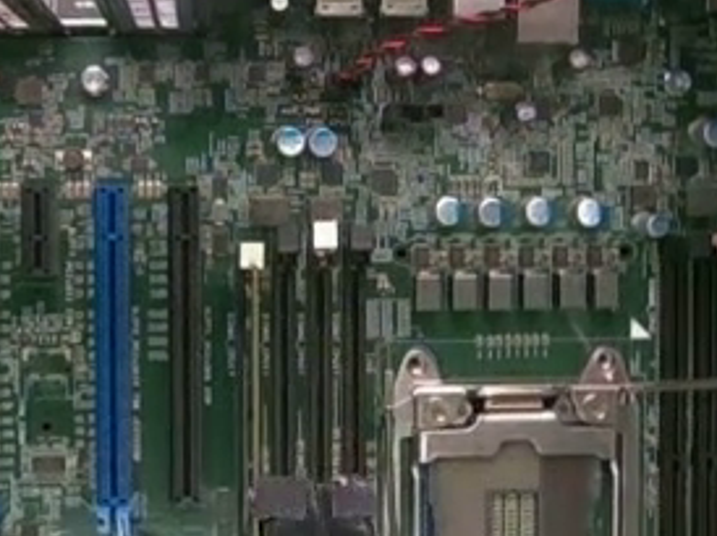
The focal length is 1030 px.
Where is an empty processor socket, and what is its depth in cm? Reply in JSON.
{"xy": [514, 500], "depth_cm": 29.8}
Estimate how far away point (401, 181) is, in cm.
29.9
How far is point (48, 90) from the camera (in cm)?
29.4
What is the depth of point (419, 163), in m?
0.299
